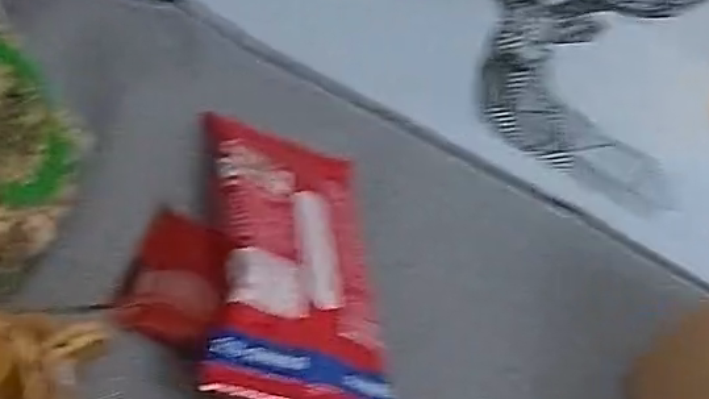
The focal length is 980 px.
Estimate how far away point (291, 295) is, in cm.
31.8
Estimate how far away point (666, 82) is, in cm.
57.5
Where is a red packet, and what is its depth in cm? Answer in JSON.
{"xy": [171, 294], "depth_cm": 31.2}
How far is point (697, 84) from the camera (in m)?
0.582
